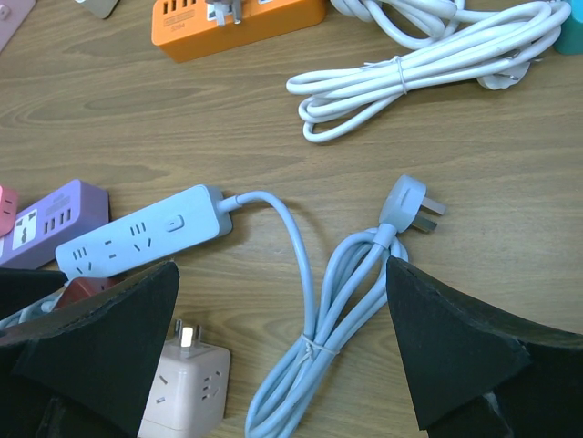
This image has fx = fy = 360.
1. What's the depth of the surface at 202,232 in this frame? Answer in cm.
Looks like 28.1 cm.
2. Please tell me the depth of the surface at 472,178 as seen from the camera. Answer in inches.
I'd say 9.6 in.
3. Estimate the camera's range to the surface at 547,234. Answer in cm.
About 22.3 cm from the camera.
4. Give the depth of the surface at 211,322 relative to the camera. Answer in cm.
Approximately 29.9 cm.
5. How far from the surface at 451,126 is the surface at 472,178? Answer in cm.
They're about 4.0 cm apart.
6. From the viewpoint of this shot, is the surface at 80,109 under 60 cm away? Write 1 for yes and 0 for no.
1
